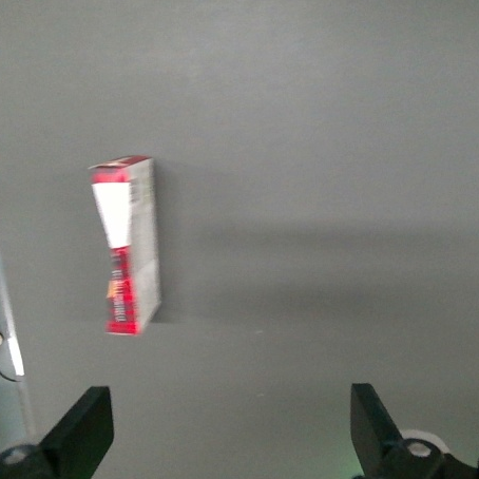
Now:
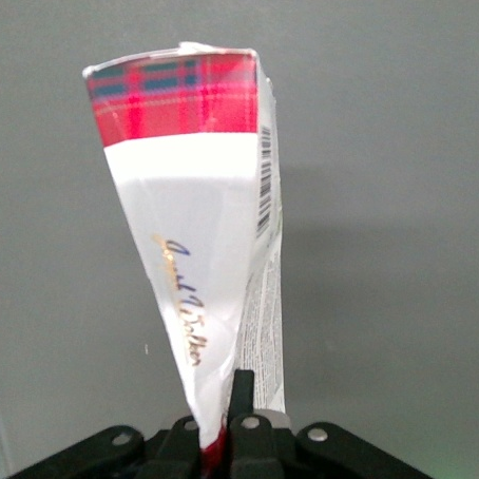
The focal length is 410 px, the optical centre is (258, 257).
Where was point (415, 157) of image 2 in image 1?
[317, 198]
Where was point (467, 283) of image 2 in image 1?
[361, 291]
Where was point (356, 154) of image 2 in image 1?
[274, 194]
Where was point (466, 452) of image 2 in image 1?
hidden
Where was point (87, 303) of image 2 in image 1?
[85, 289]
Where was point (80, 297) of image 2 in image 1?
[81, 284]
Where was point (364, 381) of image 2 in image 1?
[286, 360]
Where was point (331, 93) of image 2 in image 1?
[256, 152]
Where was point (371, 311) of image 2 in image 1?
[290, 308]
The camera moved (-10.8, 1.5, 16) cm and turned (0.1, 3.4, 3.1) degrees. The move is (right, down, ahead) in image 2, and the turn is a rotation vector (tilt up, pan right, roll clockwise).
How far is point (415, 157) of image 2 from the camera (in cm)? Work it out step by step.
Same point in image 1: (317, 198)
Lens distortion: small
Without the rotation = (317, 198) rotated by (-0.1, -3.4, -3.1) degrees = (289, 197)
Disparity in x = 289 − 415 = -126 px
Pixels from centre = 289 − 258 = 31 px
Depth = (focal length × move right − pixels from centre × move ahead) / disparity = (410 × (-10.8) − 31 × 16) / (-126) = (-4428 − 496) / (-126) = -4924 / (-126) = 39.1 cm
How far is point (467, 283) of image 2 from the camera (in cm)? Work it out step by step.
Same point in image 1: (361, 291)
Lens distortion: small
Without the rotation = (361, 291) rotated by (-0.1, -3.4, -3.1) degrees = (337, 286)
Disparity in x = 337 − 467 = -130 px
Pixels from centre = 337 − 258 = 79 px
Depth = (focal length × move right − pixels from centre × move ahead) / disparity = (410 × (-10.8) − 79 × 16) / (-130) = (-4428 − 1264) / (-130) = -5692 / (-130) = 43.8 cm
